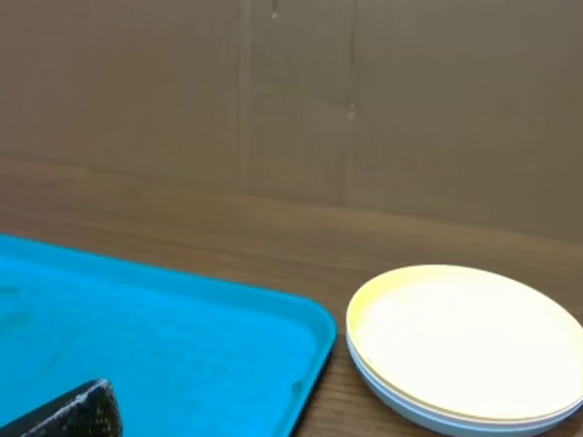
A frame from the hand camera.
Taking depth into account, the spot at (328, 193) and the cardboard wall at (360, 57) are 0.178 m apart.
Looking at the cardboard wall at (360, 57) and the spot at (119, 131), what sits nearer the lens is the cardboard wall at (360, 57).
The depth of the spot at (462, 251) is 0.541 m.
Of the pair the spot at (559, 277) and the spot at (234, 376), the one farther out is the spot at (559, 277).
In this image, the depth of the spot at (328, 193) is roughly 0.667 m.
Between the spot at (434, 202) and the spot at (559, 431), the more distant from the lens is the spot at (434, 202).
